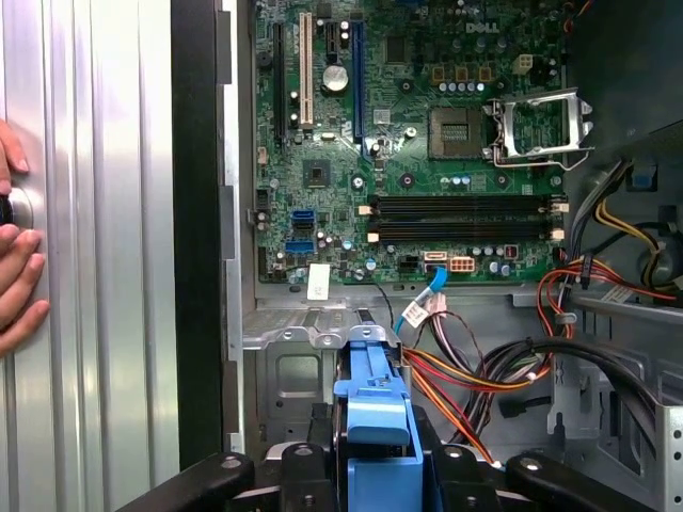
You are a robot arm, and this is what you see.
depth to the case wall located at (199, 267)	17.7 centimetres.
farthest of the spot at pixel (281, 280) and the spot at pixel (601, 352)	The spot at pixel (281, 280).
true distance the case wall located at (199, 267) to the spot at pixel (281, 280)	15.5 centimetres.
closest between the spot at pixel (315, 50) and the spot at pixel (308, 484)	The spot at pixel (308, 484).
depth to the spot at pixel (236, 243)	18.3 centimetres.
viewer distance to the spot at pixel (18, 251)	33.2 centimetres.
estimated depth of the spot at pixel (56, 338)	35.1 centimetres.
